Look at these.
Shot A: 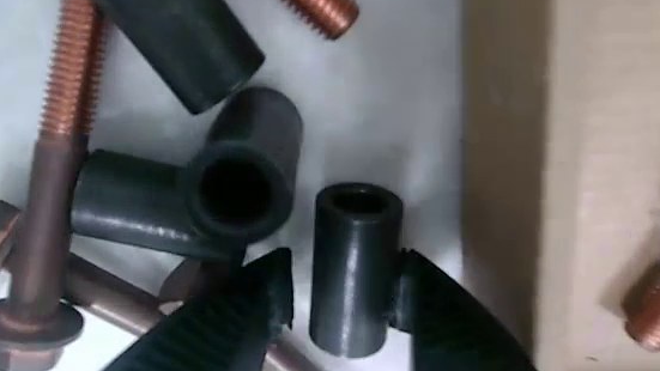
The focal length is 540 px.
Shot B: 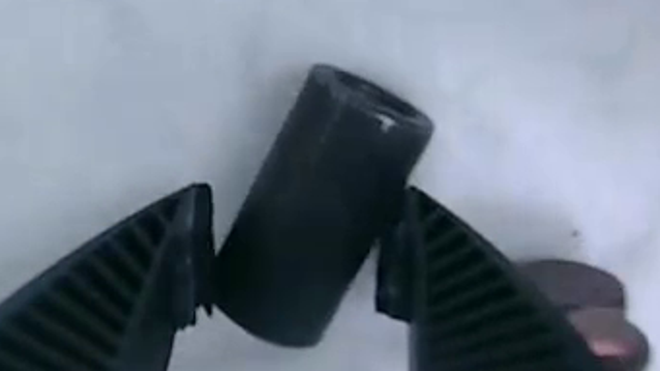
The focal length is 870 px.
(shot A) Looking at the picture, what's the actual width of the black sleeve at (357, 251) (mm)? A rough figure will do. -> ~17 mm.
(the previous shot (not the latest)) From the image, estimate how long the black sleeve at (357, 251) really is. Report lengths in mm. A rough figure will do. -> ~36 mm.
